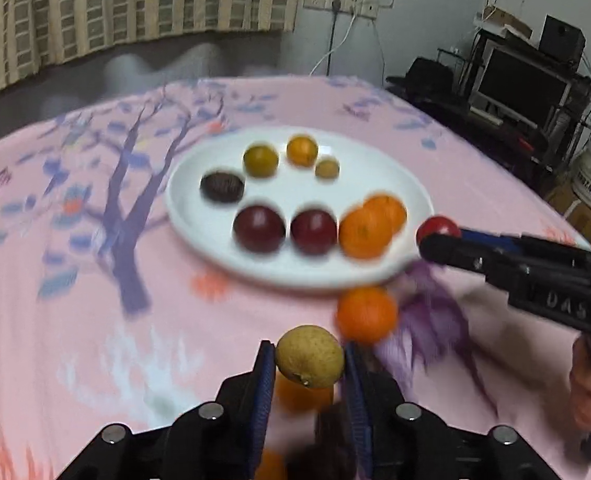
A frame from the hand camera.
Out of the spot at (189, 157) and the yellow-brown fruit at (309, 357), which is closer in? The yellow-brown fruit at (309, 357)
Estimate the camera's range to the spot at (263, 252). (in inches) Approx. 10in
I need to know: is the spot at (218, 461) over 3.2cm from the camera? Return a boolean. True
